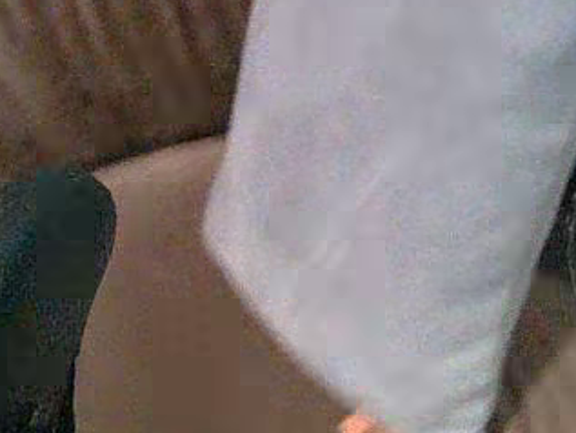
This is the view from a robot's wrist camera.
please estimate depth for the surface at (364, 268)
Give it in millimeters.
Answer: 427 mm
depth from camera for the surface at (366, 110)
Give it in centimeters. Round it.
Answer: 39 cm
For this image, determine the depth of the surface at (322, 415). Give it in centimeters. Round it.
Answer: 51 cm
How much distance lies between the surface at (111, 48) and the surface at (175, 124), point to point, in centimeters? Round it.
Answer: 10 cm
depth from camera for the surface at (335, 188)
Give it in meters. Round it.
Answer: 0.42 m
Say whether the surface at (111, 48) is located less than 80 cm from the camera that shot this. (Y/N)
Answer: Y
